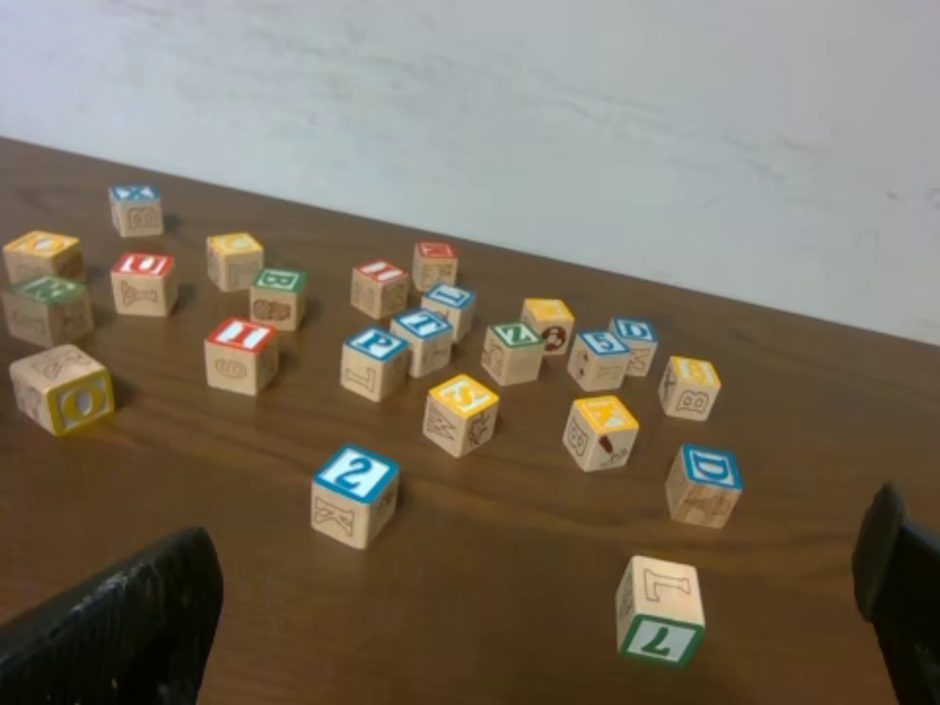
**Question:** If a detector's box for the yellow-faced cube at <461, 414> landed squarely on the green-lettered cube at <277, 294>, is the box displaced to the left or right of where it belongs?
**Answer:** left

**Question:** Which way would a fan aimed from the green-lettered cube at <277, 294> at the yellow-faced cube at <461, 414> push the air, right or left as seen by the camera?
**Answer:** right

